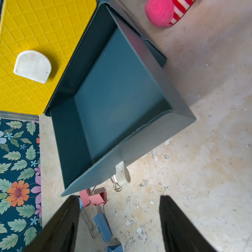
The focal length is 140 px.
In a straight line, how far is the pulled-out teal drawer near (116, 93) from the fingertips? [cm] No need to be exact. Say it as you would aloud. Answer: fifteen centimetres
